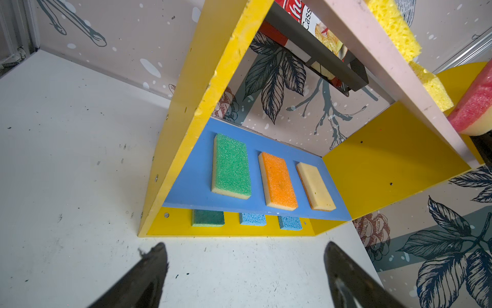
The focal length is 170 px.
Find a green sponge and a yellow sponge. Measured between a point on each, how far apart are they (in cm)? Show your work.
Green sponge: at (231, 180), depth ≈ 30.0 cm
Yellow sponge: at (431, 82), depth ≈ 18.1 cm
Difference in the image plane ≈ 24.7 cm
Depth difference = 30.0 - 18.1 = 11.9 cm
Distance = sqrt(difference in the image plane^2 + depth difference^2) = sqrt(24.7^2 + 11.9^2) = 27.4 cm
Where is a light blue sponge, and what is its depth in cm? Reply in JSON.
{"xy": [248, 219], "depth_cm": 43.9}
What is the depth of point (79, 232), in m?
0.280
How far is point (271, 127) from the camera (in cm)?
79.3
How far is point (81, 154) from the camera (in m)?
0.345
